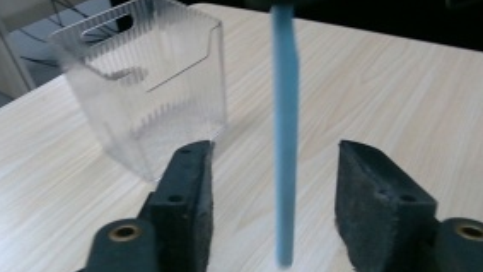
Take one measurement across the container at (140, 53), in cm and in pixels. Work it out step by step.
Real size: about 12.3 cm
Edges: (85, 115), (222, 56)
Size in pixels = sqrt((222 - 85)^2 + (115 - 56)^2) = 149 px
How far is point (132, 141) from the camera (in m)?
0.283
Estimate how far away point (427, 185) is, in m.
0.290
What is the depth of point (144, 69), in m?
0.355
